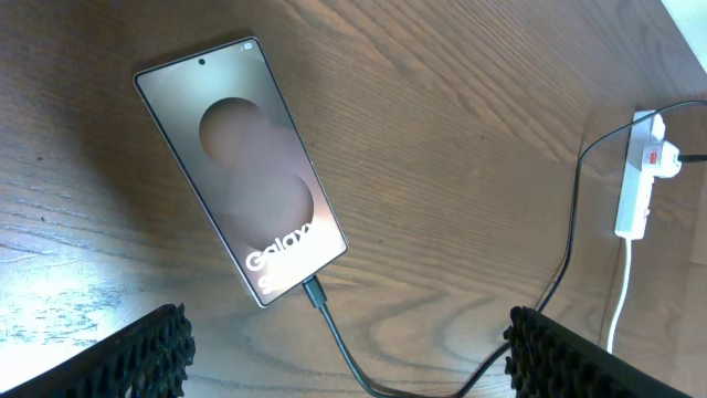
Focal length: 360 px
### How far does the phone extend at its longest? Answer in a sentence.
I make the phone about 16.0 cm.

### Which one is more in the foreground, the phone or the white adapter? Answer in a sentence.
I'd say the phone.

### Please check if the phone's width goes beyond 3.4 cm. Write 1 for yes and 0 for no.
1

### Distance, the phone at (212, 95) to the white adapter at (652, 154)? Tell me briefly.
Just about 63.2 cm.

